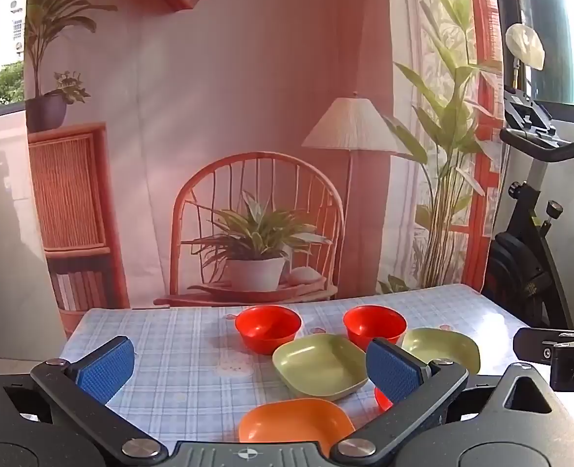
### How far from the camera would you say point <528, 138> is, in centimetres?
82.6 centimetres from the camera.

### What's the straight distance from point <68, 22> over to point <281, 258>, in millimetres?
Just about 763 millimetres.

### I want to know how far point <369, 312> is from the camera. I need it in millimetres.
Looks like 687 millimetres.

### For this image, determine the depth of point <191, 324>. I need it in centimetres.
It's about 70.3 centimetres away.

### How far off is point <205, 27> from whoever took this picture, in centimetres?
About 68.3 centimetres from the camera.

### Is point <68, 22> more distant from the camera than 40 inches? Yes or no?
no

